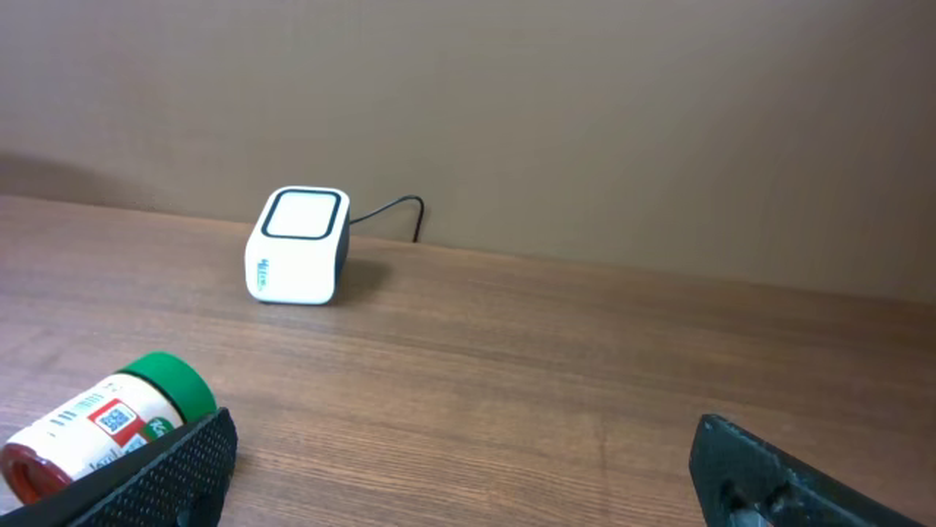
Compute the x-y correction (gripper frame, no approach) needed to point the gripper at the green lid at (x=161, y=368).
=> 18.4 centimeters left; 10.6 centimeters down
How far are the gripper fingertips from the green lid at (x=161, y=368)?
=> 26.6 centimeters
